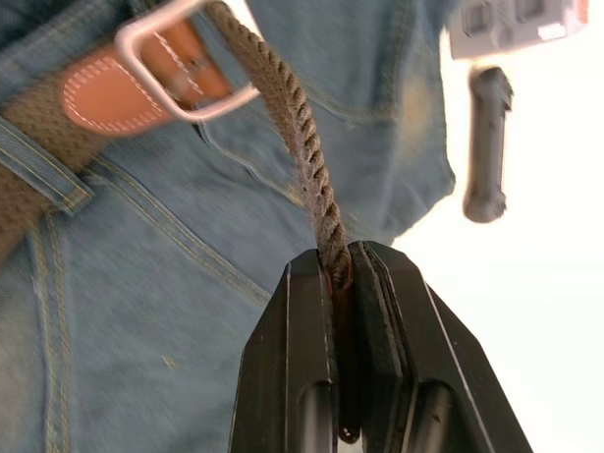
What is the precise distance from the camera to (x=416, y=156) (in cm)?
42.2

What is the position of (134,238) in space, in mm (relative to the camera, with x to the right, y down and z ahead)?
(-82, 6, 190)

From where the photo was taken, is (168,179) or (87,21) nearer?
(87,21)

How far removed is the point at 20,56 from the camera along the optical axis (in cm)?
14.2

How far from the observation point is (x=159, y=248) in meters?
0.201

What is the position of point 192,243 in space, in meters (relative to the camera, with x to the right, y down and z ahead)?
(-0.060, 0.009, 0.214)

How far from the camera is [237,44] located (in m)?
0.115

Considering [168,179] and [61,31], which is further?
[168,179]

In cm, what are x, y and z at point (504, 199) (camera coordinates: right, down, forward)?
(31.2, -4.1, 59.7)

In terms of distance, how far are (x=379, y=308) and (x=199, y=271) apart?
0.558 ft

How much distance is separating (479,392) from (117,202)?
0.565 ft

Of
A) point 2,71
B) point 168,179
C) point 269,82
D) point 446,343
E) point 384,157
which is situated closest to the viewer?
point 446,343

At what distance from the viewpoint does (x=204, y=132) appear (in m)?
0.210

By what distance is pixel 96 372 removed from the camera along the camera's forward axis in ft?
0.599

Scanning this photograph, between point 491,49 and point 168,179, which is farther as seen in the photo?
point 491,49

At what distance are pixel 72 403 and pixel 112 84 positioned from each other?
0.466 ft

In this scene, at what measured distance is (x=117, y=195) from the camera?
181mm

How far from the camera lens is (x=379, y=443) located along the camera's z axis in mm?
65

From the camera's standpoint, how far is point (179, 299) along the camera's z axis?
213mm

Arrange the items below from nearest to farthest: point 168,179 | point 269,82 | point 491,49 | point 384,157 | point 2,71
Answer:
point 269,82 → point 2,71 → point 168,179 → point 384,157 → point 491,49

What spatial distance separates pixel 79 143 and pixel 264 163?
10.8cm

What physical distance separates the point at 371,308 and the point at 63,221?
5.70 inches

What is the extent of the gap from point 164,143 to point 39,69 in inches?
2.40
